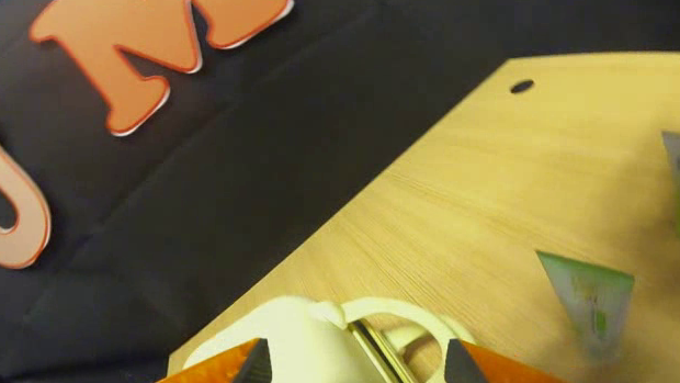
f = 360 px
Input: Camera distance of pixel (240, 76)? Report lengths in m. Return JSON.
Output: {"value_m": 0.529}
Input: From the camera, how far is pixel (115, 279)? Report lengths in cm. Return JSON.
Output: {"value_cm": 54.5}
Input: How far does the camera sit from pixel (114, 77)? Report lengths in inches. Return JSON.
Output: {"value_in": 17.1}
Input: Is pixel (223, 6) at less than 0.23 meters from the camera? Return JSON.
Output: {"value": false}
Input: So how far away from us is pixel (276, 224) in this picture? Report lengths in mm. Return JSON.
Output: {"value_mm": 649}
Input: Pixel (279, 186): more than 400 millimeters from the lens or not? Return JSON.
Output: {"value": true}
